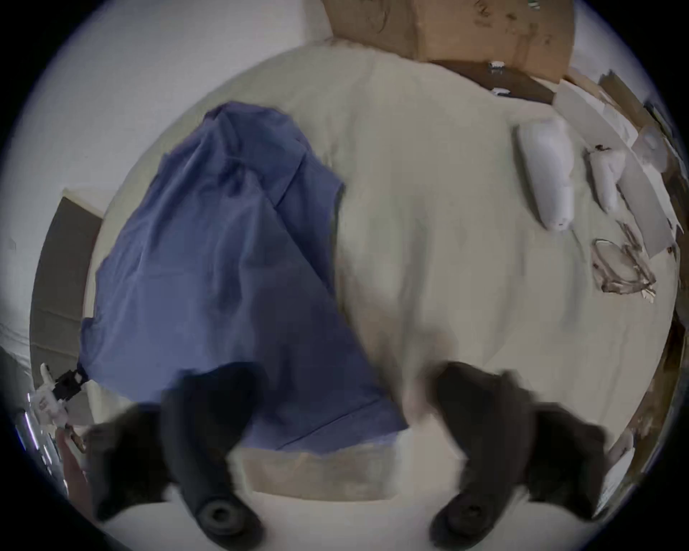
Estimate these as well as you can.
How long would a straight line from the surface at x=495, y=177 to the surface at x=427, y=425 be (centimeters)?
About 17.1 centimeters apart.

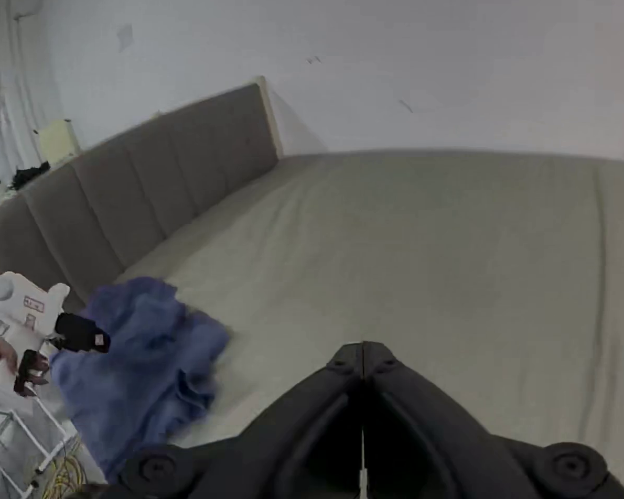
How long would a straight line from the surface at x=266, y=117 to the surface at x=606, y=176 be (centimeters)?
About 126.2 centimeters apart.

